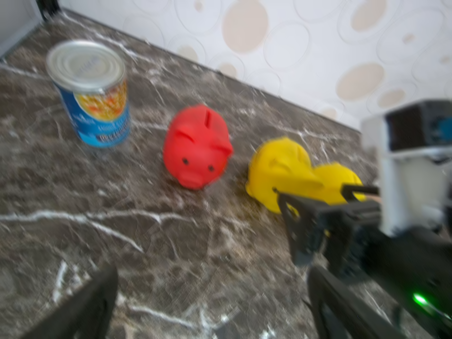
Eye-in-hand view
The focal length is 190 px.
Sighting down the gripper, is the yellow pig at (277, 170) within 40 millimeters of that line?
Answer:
no
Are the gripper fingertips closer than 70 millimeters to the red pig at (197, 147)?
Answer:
no
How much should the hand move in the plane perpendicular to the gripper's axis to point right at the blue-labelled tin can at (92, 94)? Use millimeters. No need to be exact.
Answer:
140 millimeters left; 61 millimeters up
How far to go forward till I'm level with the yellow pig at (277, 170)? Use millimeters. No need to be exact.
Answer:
187 millimeters
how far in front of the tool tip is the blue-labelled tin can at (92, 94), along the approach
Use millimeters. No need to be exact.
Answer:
175 millimeters
